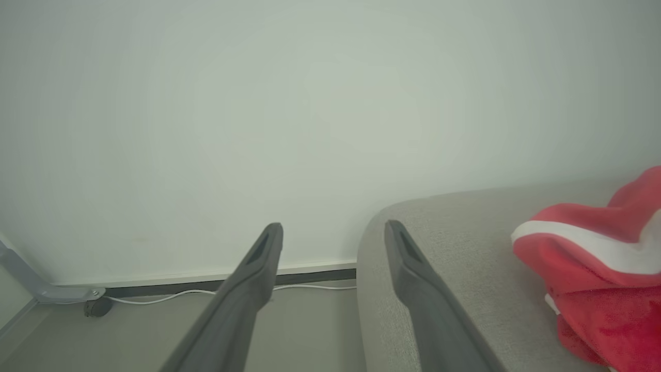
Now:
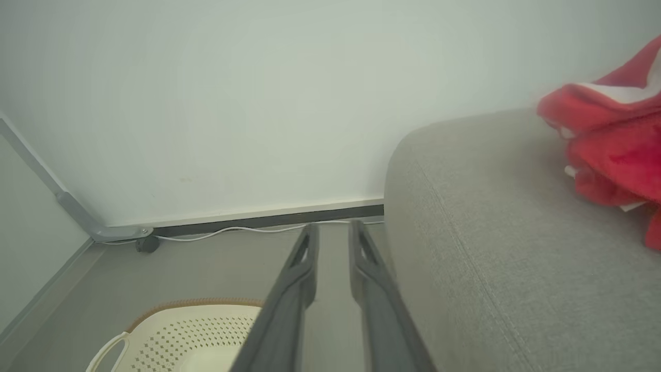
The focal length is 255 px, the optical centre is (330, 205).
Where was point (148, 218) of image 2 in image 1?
[99, 277]
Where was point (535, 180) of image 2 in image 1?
[512, 310]
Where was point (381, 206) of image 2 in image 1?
[354, 271]
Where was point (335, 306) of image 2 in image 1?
out of view
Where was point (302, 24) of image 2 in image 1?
[271, 94]
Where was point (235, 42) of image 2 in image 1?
[200, 108]
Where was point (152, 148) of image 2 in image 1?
[107, 207]
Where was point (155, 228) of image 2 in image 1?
[107, 289]
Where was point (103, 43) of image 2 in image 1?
[57, 102]
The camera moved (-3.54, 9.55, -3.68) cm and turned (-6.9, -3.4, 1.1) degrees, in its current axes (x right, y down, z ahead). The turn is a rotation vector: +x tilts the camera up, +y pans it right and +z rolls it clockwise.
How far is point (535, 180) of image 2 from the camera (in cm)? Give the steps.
Same point in image 1: (512, 310)
Lens distortion: small
Corrected for the turn = (512, 310) rotated by (6.9, 3.4, -1.1) degrees = (529, 276)
Shift in y = 276 - 180 = 96 px
Pixels from centre = 276 - 205 = 71 px
Depth = (focal length * move down - pixels from centre * move ahead) / shift = (255 * 9.55 - 71 * (-3.68)) / 96 = (2435.25 - (-261.28)) / 96 = 2696.53 / 96 = 28.1 cm
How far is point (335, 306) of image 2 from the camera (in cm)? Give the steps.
Same point in image 1: out of view, so can't triangulate
Depth by eye: about 60.2 cm
